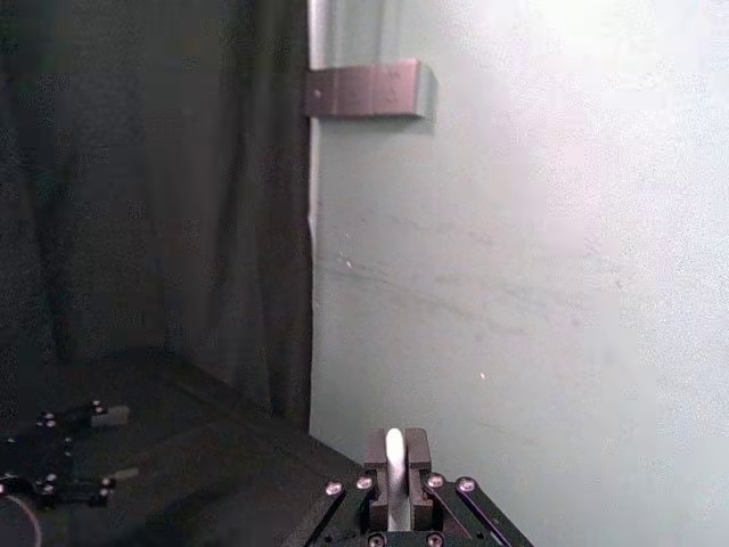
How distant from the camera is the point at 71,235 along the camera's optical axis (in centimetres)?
77.3

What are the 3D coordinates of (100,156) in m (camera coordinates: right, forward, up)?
(-0.453, 0.767, 0.203)

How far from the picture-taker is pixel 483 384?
0.796 meters

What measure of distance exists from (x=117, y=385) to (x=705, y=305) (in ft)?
2.926

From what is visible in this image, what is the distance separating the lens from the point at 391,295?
89.2cm

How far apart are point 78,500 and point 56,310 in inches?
20.36

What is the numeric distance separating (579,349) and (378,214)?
42.7 centimetres

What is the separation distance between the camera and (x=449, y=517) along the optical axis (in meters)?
0.119

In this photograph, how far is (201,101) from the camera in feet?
2.725

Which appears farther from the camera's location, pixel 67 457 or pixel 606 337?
pixel 606 337

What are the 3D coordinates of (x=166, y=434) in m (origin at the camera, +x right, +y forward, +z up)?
(-0.279, 0.631, -0.227)

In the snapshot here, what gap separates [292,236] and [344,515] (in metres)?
0.867

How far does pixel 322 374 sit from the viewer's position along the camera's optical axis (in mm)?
1046

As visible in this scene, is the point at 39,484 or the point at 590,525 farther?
the point at 590,525

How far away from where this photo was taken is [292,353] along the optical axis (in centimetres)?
101.4

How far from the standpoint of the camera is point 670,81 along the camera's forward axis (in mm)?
565

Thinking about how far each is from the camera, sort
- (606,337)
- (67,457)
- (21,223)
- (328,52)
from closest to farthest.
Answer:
(67,457)
(606,337)
(21,223)
(328,52)

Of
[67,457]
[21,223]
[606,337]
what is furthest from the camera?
[21,223]

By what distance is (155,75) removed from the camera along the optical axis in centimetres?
77.8

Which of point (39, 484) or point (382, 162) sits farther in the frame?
point (382, 162)

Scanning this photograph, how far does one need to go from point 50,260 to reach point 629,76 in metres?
0.935

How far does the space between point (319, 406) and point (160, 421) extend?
466 mm

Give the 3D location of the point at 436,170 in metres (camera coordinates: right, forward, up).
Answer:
(0.128, 0.788, 0.182)
